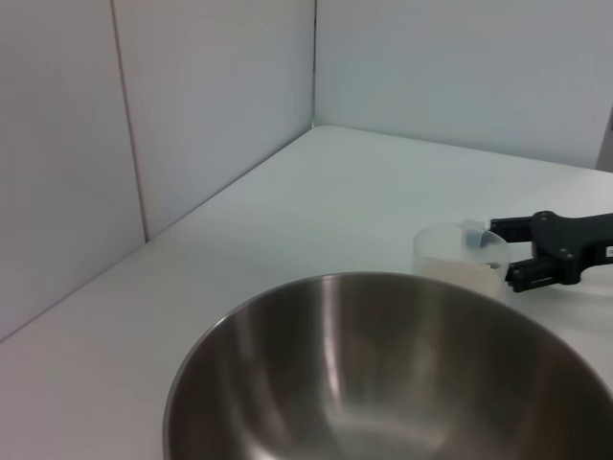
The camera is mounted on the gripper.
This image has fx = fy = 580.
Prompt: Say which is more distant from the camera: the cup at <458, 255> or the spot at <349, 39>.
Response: the spot at <349, 39>

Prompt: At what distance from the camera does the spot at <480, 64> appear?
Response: 75.6 cm

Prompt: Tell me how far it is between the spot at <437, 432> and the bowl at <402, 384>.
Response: 3.6 cm

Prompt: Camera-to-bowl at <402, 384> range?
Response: 39.3 cm

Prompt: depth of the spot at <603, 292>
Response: 51.5 cm

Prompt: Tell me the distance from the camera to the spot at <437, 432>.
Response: 37.7 cm

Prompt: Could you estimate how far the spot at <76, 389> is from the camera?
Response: 41.8 cm

